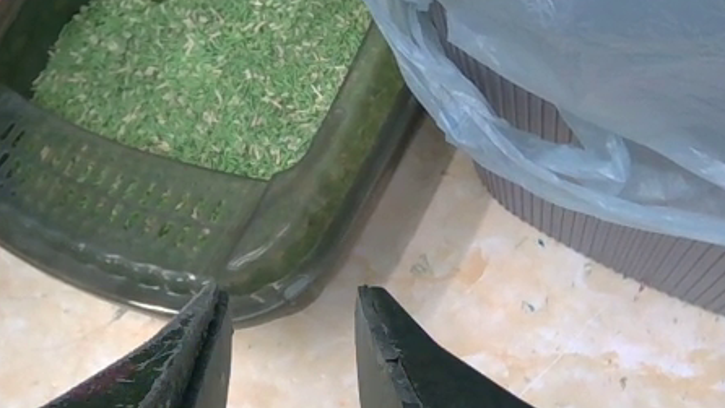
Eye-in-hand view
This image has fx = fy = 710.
- To put the litter box near [138, 225] at the image centre by sliding the object itself, should it move right or left?
= right
- Swinging the camera to the left, is the litter box near [138, 225] lost from view earlier or later than the middle of the current shot?
= later
